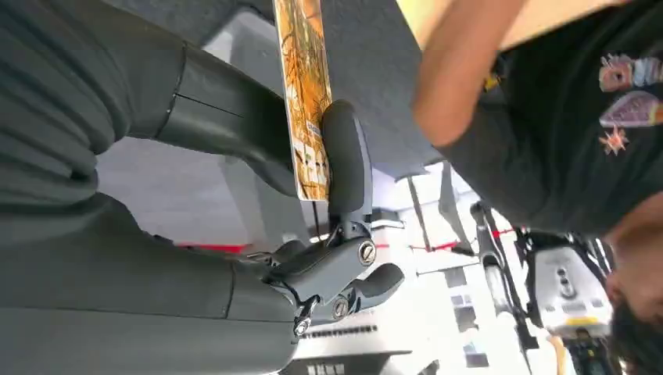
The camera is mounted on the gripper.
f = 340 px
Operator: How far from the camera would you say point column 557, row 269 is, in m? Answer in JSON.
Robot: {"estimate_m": 1.489}
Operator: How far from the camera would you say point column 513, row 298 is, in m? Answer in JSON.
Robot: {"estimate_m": 1.596}
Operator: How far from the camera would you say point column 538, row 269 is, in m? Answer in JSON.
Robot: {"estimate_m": 1.533}
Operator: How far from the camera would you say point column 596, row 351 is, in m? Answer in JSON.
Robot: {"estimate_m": 1.449}
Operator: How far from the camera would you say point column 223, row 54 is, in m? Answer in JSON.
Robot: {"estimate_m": 1.519}
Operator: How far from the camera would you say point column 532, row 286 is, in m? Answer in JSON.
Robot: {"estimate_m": 1.535}
